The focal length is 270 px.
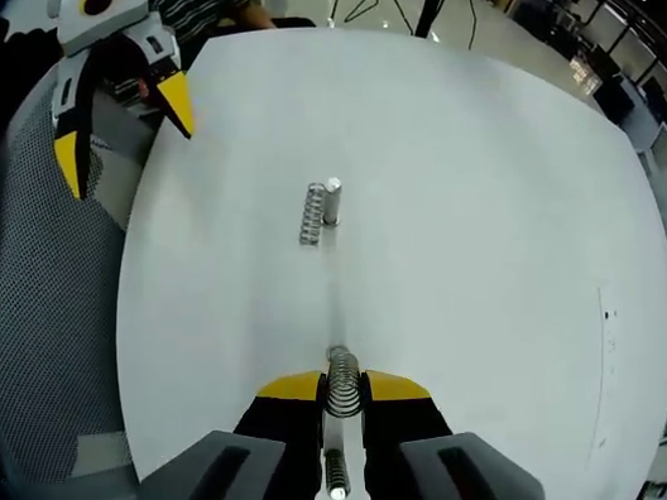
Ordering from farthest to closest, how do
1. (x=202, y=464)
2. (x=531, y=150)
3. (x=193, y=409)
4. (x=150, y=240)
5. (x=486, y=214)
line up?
1. (x=531, y=150)
2. (x=486, y=214)
3. (x=150, y=240)
4. (x=193, y=409)
5. (x=202, y=464)

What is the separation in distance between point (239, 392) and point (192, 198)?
17.8 centimetres

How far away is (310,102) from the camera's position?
27.0 centimetres

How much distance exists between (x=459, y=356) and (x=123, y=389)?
12.16 inches

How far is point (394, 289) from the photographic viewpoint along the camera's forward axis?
0.21 meters

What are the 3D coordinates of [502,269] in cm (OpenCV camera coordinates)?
(16.4, 1.8, 22.3)

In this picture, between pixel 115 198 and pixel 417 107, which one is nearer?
pixel 115 198

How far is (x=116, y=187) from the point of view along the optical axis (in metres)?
0.23

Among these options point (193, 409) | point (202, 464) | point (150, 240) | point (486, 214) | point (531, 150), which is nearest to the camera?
point (202, 464)

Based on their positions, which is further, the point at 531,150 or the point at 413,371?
the point at 531,150

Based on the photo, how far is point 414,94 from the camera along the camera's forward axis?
28.8 cm

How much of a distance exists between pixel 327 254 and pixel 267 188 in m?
0.08

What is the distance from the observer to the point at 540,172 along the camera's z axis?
26.9 cm

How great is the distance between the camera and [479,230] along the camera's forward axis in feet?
0.77

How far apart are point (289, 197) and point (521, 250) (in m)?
0.24

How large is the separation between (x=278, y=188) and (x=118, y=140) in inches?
8.49

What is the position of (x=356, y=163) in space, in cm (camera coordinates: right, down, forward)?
(2.2, -8.3, 24.7)

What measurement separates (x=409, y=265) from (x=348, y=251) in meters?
0.05

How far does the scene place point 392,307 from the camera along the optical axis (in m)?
0.21

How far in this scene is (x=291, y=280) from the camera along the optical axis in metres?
0.21

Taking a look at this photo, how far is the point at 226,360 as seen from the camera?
18.6cm

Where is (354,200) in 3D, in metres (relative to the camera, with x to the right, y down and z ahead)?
(0.018, -0.044, 0.234)
